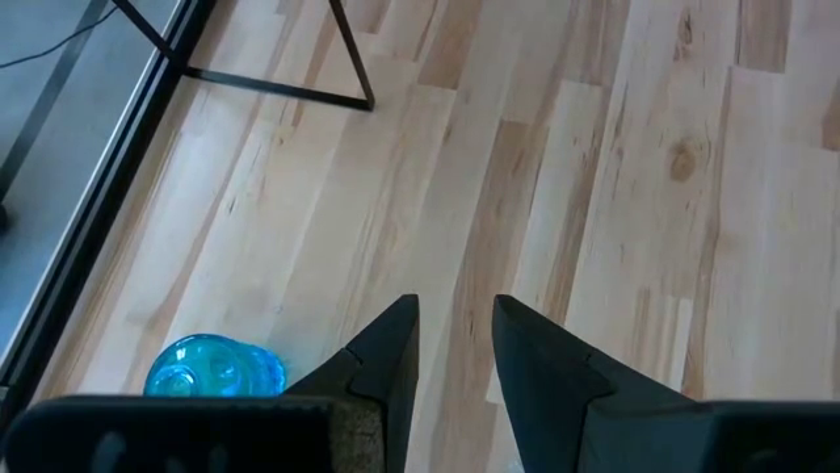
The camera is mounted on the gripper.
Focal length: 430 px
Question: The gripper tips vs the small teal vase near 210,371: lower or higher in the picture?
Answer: In the picture, the gripper tips appear higher than the small teal vase near 210,371.

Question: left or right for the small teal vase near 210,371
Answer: My answer: left.

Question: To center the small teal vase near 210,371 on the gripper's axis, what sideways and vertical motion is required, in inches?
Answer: The gripper should go 5.6 in left and 4.3 in down.

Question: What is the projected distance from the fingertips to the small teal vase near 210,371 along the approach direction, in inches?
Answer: Around 4.8 in forward.

